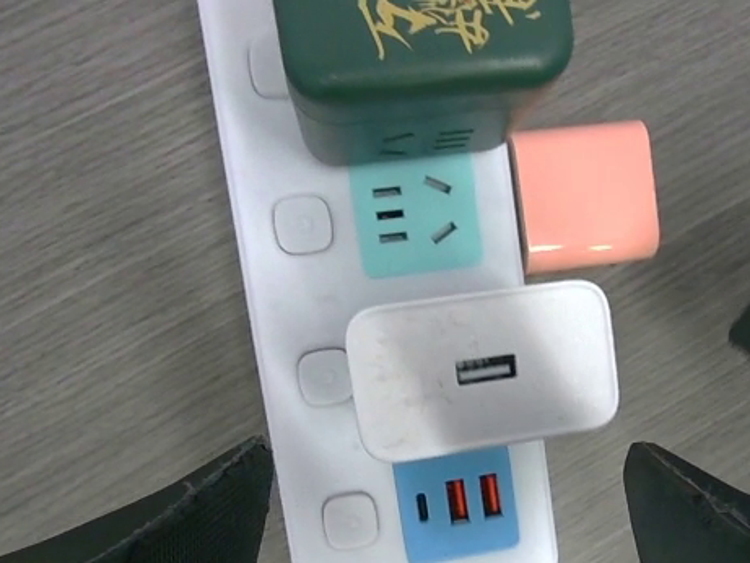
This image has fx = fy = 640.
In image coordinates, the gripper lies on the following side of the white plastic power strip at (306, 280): right.
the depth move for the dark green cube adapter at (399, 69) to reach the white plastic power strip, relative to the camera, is farther
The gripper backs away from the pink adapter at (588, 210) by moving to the left.
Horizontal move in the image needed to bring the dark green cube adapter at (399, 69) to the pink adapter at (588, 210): right.
